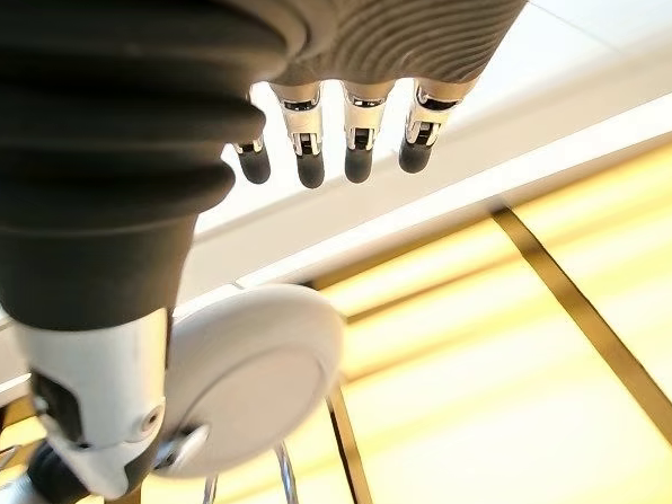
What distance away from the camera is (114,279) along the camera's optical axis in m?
0.071

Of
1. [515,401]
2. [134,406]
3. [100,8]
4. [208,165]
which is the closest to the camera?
[100,8]

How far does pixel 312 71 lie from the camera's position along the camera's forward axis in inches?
4.00

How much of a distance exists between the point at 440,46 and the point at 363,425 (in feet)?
3.518

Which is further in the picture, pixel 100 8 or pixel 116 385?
pixel 116 385

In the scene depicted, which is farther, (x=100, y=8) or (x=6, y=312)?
(x=6, y=312)

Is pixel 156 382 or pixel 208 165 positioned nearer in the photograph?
pixel 208 165

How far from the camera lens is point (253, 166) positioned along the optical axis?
0.218 meters

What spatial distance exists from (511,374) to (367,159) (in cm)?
99.6

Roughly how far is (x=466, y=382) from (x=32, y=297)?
1081 millimetres

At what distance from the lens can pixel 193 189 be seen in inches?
2.68

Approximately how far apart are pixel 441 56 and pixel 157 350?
10.7cm

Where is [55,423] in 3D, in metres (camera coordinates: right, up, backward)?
(-0.079, -0.048, -0.093)

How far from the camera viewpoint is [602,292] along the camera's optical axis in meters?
1.014

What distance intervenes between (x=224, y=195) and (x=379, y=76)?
5.6 centimetres

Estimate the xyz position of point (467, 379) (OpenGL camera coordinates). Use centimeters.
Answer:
(36.3, -35.5, -100.1)

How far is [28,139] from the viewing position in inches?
2.01

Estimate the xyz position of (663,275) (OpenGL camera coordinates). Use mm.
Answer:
(863, -64, -991)

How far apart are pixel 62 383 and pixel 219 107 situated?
0.259ft

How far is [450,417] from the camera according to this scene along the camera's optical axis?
967 mm

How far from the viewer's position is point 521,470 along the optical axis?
87.0 centimetres

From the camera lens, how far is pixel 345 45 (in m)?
0.087

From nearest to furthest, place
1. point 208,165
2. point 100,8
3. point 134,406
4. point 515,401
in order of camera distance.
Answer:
point 100,8
point 208,165
point 134,406
point 515,401
